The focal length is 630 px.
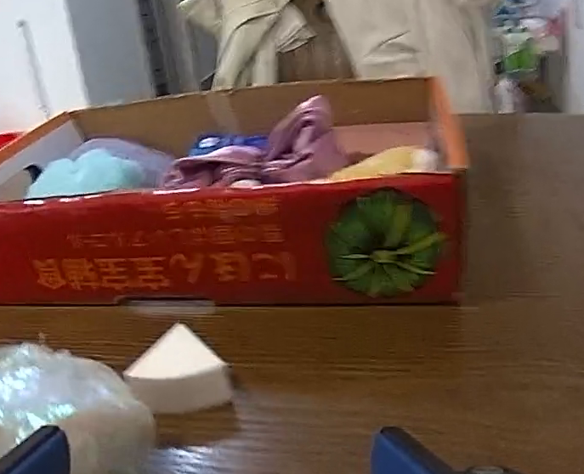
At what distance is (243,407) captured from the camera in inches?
10.36

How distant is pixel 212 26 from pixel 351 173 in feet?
3.178

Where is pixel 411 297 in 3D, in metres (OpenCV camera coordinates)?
(0.061, 0.030, 0.316)

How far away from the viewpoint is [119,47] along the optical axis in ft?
10.547

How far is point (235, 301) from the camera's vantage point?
1.105ft

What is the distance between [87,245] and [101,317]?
0.042 meters

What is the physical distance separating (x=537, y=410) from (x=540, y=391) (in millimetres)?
13

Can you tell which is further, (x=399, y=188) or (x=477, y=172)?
(x=477, y=172)

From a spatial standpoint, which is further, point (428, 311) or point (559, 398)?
point (428, 311)

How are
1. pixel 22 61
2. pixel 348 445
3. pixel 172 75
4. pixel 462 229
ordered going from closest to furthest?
pixel 348 445
pixel 462 229
pixel 22 61
pixel 172 75

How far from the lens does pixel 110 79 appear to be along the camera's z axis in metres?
3.105

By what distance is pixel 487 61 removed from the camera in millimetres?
1052

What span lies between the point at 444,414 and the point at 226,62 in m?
0.981

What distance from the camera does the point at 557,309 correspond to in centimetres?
30.1

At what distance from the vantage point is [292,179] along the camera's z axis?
376mm

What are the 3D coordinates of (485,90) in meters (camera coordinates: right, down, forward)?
(0.343, -0.260, 1.059)

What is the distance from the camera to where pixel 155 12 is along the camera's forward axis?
3.861 m
